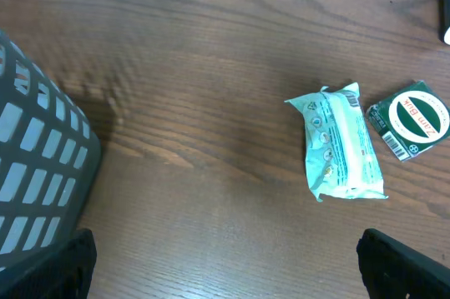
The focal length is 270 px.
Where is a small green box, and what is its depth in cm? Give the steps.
Pixel: (412, 120)
Endpoints: (399, 91), (430, 147)
Size in pixels = sqrt((430 - 399)^2 + (147 - 91)^2) = 64 px
Physical size: about 6.3 cm
Depth = focal length * physical size / size in pixels = 270 * 6.3 / 64 = 26.6 cm
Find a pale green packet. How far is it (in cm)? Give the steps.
Pixel: (344, 176)
Endpoints: (321, 90), (350, 198)
Size in pixels = sqrt((350 - 321)^2 + (198 - 90)^2) = 112 px
Physical size: about 11.0 cm
Depth = focal length * physical size / size in pixels = 270 * 11.0 / 112 = 26.5 cm
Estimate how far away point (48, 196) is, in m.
0.221
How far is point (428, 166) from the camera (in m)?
0.277
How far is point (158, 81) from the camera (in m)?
0.336
